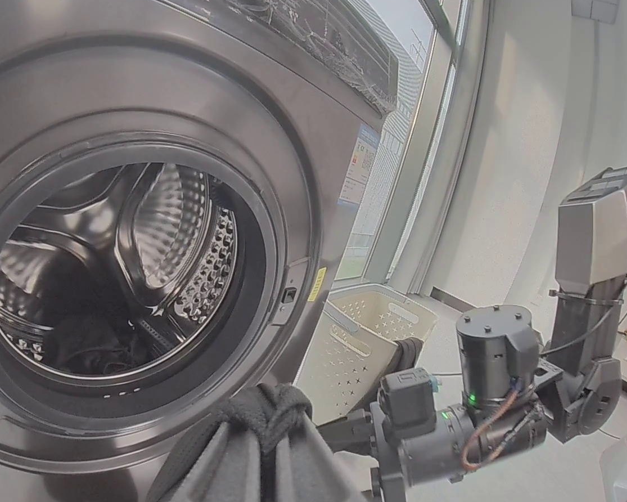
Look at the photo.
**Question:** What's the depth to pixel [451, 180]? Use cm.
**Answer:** Roughly 217.9 centimetres.

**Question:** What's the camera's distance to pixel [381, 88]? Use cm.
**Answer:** I'd estimate 35.7 centimetres.

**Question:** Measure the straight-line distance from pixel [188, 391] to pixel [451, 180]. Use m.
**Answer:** About 2.339 metres.

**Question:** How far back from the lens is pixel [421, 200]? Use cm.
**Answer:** Roughly 220.9 centimetres from the viewpoint.

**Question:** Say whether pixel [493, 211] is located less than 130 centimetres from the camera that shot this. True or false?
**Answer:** False

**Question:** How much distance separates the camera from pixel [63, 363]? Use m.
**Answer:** It's 0.296 metres away.

